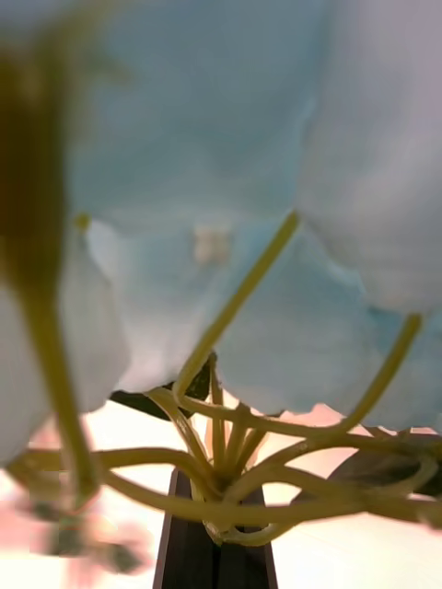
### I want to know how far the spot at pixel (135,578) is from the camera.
357 millimetres

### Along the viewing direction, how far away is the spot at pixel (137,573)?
356 millimetres

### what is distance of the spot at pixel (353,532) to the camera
319 millimetres

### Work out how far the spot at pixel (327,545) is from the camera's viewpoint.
323 millimetres

